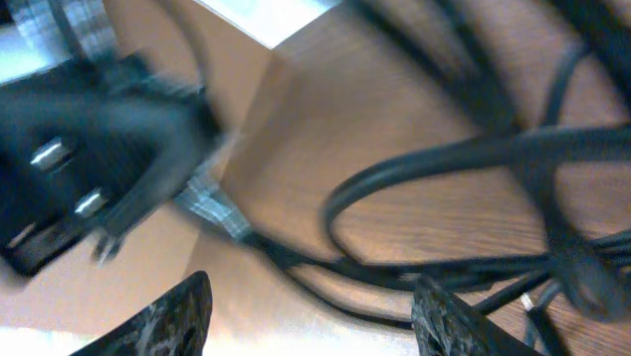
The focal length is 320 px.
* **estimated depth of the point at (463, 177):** 278 millimeters
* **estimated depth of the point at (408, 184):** 325 millimeters
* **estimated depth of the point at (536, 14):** 278 millimeters
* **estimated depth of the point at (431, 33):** 385 millimeters
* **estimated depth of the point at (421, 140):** 334 millimeters
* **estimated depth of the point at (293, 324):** 388 millimeters
